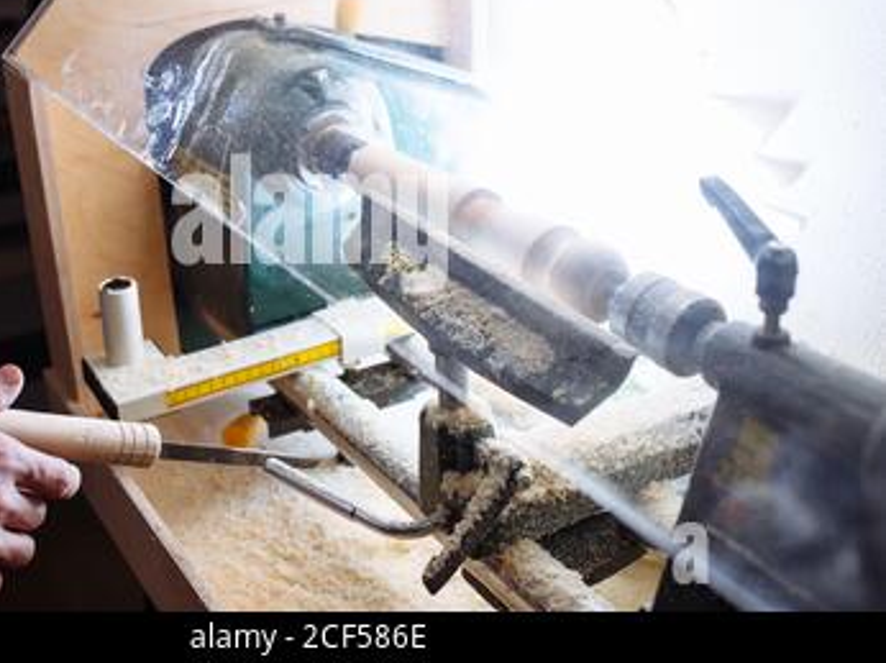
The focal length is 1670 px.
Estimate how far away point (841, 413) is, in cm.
79.4
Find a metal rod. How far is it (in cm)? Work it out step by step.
Position in the image: (346, 505)
Endpoints: (265, 467), (431, 533)
Apparent size = √((431 - 265)² + (533 - 467)²) = 179 px
Physical size ≈ 11.8 cm
Depth = focal length × physical size / apparent size = 1670 × 11.8 / 179 = 110.1 cm
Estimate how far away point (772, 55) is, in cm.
120.1
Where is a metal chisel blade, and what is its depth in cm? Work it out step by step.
Position in the image: (234, 456)
Endpoints: (162, 451), (334, 459)
Apparent size = √((334 - 162)² + (459 - 451)²) = 172 px
Physical size ≈ 11.7 cm
Depth = focal length × physical size / apparent size = 1670 × 11.7 / 172 = 113.6 cm
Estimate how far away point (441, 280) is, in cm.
101.0
